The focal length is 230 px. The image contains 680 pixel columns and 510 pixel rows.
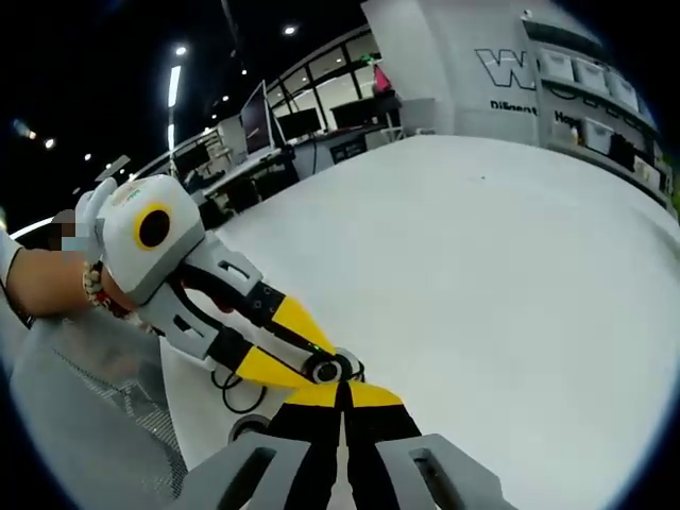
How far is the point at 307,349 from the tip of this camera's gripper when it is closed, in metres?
0.034

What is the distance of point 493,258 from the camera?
195 millimetres

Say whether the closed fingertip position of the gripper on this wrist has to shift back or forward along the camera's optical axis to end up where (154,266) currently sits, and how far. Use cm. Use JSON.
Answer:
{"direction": "back", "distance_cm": 2.3}

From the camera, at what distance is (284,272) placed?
27.2 centimetres

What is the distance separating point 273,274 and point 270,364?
6.65 inches

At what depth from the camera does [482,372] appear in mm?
119

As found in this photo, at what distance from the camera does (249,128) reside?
67.6 cm

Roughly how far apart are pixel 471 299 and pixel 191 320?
0.695 feet

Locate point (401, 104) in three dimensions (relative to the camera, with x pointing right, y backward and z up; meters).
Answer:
(0.607, -1.821, 1.723)

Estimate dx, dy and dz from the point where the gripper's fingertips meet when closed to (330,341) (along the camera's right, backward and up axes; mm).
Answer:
(-14, -50, 4)

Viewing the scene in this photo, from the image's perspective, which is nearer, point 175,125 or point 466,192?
point 466,192

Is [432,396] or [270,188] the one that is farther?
[270,188]

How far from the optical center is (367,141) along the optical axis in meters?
2.038

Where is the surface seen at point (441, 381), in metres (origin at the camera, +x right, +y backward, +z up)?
(0.065, -0.125, -0.074)

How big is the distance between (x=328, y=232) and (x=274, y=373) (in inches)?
9.28

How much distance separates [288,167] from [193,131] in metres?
4.997

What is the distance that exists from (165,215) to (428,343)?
0.644 feet

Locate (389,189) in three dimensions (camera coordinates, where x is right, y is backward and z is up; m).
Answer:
(0.088, -0.400, 0.152)

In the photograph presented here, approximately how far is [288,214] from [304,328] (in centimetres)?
34.1

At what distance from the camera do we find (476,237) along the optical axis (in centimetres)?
22.8

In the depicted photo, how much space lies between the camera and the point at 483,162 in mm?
439

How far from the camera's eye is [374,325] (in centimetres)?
17.7

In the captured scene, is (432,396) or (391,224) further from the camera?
(391,224)

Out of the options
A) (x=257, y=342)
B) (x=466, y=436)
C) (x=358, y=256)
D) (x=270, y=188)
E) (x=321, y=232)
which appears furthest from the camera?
(x=270, y=188)

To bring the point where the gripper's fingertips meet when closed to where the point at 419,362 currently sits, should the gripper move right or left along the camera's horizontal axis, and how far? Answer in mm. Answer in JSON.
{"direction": "right", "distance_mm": 49}

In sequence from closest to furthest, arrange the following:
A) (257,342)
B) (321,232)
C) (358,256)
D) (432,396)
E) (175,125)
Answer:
(432,396), (257,342), (358,256), (321,232), (175,125)

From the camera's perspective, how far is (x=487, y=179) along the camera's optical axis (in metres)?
0.353
